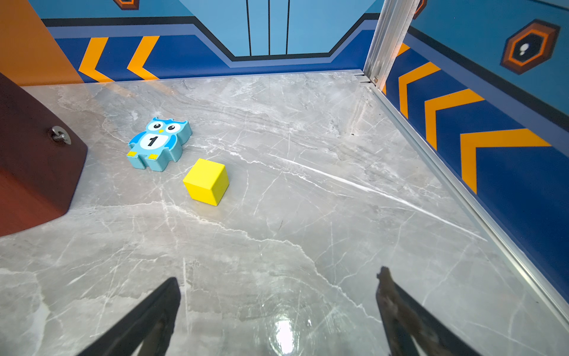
- distance, fingertips to the yellow cube near [207, 181]: 121 mm
- wrist image vertical delta from the tool axis to the blue owl block near [158, 143]: 15 mm up
- L/R offset from the jaws to the blue owl block near [158, 143]: 140 mm left
